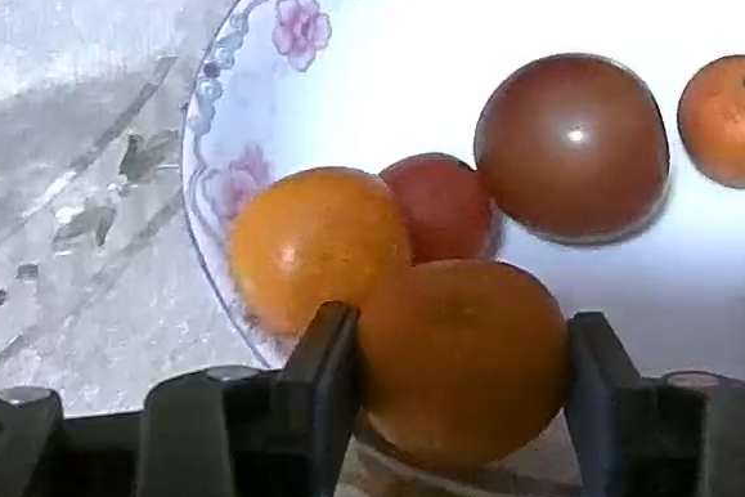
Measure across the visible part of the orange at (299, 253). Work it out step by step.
Physical span ≈ 3.3 cm
Opposite edges: (236, 284), (397, 205)
Span in the image = √((397 − 236)² + (284 − 205)²) = 179 px
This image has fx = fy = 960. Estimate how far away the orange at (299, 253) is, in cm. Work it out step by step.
Depth = focal length × physical span / span in the image = 960 × 3.3 / 179 = 17.7 cm
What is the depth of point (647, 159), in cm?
18.6
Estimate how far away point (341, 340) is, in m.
0.130
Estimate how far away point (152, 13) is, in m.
0.260
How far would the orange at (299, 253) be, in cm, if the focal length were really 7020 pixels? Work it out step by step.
Depth = focal length × physical span / span in the image = 7020 × 3.3 / 179 = 129.4 cm
